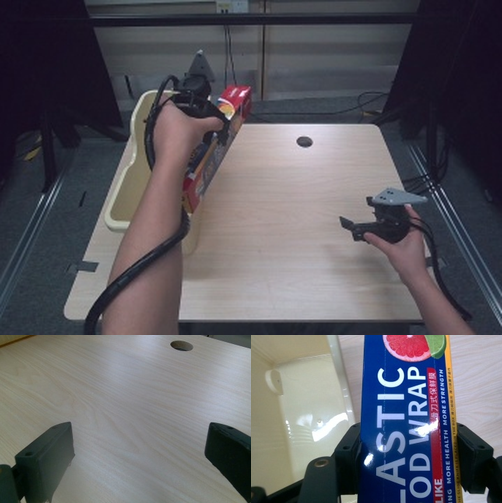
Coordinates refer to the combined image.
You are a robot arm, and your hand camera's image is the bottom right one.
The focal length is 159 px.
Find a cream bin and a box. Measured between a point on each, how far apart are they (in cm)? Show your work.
Cream bin: at (310, 408), depth: about 33.8 cm
Box: at (404, 390), depth: about 8.7 cm
Offset in the image plane: about 18.1 cm
Depth offset = 33.8 - 8.7 = 25.1 cm
Total distance = sqrt(offset in the image plane^2 + depth offset^2) = sqrt(18.1^2 + 25.1^2) = 30.9 cm
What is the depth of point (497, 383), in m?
0.402
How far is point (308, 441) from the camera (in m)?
0.332
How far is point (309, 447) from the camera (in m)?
0.331
